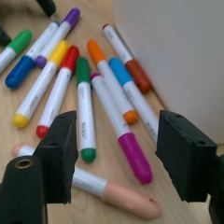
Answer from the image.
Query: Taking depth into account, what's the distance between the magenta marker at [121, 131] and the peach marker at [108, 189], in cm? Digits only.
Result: 5.6
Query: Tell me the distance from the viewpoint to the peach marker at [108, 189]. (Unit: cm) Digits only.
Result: 16.3
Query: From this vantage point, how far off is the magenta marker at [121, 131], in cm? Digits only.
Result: 19.6
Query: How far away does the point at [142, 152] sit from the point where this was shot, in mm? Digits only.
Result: 184
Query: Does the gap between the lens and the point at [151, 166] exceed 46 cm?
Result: no
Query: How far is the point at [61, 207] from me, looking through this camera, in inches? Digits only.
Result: 6.4
